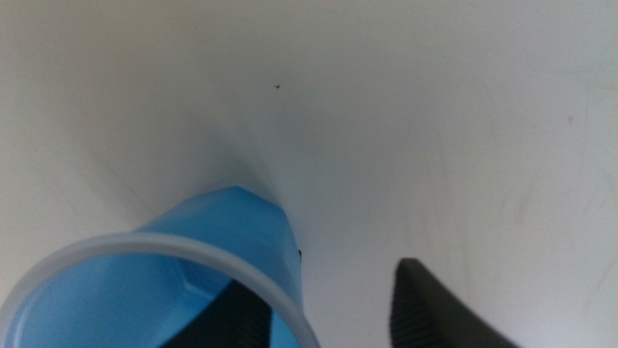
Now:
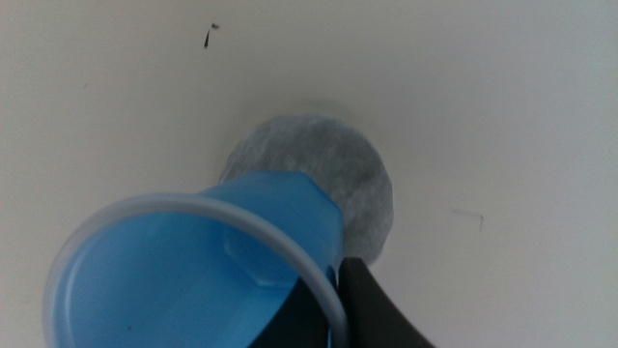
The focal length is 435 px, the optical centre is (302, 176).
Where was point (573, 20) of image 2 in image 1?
out of view
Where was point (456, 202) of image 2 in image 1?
out of view
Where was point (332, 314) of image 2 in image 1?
on the gripper
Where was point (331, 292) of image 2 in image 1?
on the gripper
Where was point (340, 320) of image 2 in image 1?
on the gripper
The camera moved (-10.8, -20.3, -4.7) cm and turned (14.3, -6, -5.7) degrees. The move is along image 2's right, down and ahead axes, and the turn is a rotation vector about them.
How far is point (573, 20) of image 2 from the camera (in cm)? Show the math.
In image 1: out of view, so can't triangulate
Depth ≈ 20.0 cm
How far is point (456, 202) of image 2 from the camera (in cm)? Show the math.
In image 1: out of view, so can't triangulate
Depth ≈ 20.5 cm
